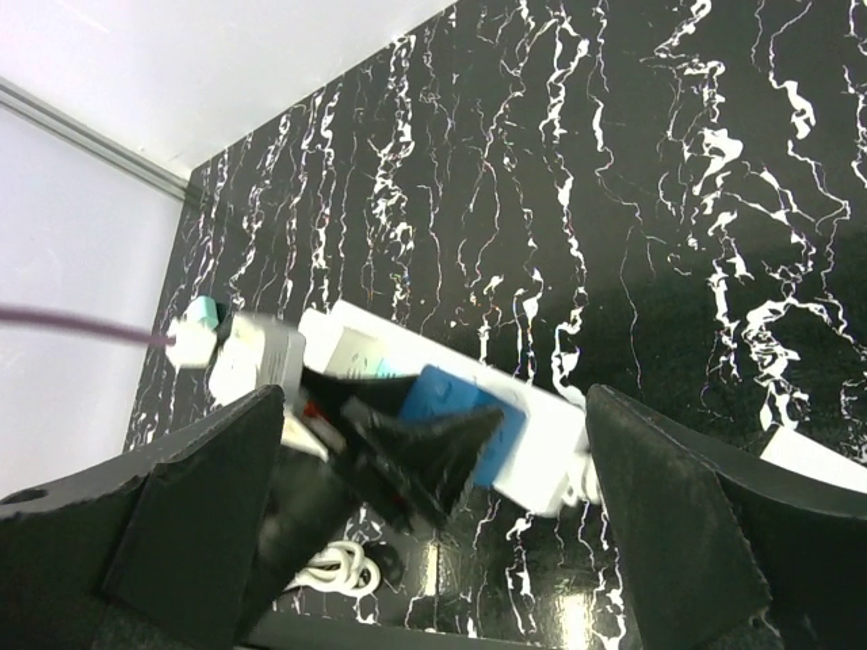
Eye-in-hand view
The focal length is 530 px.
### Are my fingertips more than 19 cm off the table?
Yes.

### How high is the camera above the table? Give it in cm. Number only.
38.0

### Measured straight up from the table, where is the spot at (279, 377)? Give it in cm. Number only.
22.8

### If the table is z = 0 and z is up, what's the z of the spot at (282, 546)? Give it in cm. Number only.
18.4

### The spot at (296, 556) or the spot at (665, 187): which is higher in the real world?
spot at (296, 556)

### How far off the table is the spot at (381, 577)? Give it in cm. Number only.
0.0

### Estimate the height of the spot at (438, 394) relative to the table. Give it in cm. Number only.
9.6

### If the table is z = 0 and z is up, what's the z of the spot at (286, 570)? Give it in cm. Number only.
17.7

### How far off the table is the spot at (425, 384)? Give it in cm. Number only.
9.1

